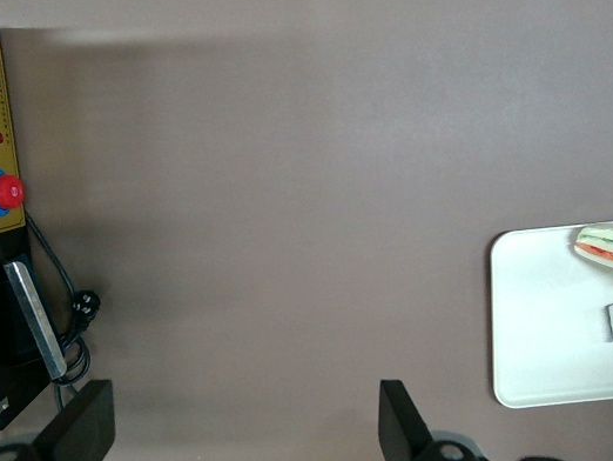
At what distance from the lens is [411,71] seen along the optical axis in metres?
0.56

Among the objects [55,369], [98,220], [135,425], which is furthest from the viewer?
[135,425]

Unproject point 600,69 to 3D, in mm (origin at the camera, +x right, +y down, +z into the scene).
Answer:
(370, -202, 576)

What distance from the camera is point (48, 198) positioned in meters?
0.56

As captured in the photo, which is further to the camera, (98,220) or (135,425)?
(135,425)

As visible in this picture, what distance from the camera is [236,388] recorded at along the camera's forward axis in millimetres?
618

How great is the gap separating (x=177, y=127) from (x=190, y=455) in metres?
0.45

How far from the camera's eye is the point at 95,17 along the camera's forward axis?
20.72 inches

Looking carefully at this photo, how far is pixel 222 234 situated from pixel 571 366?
20.08 inches

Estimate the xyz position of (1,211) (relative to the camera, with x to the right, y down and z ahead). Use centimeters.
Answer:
(-32.7, -2.1, 47.7)

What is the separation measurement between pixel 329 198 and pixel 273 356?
226 millimetres

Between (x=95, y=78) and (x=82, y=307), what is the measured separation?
0.28 m

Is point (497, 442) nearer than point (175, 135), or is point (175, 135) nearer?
point (175, 135)

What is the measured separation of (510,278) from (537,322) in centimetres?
7.6

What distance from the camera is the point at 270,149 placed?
567 mm

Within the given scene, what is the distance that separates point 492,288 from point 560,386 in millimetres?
177

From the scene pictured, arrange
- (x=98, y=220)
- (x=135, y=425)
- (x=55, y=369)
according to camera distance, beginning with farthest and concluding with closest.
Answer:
(x=135, y=425)
(x=98, y=220)
(x=55, y=369)

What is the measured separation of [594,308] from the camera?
2.053 ft

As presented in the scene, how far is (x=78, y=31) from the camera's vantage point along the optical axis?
527 mm

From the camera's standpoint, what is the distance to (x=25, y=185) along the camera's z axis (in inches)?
21.53

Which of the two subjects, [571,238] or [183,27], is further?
[571,238]

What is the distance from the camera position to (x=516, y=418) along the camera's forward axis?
2.126 feet

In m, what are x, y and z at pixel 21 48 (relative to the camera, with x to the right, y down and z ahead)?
(-0.338, -0.215, 0.524)
